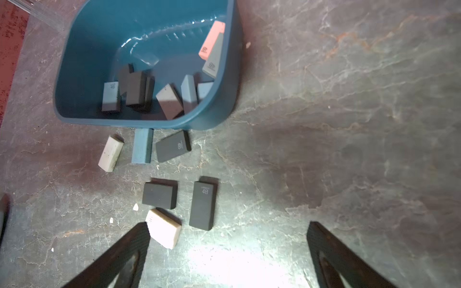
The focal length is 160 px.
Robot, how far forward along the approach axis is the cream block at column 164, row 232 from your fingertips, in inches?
Along where the gripper points, the separation between its tips and the cream block at column 164, row 232 is 2.3 in.
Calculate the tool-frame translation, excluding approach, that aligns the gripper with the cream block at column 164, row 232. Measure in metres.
Aligning the claw with the cream block at column 164, row 232 in the tool frame takes 0.072 m to the left and 0.080 m down.
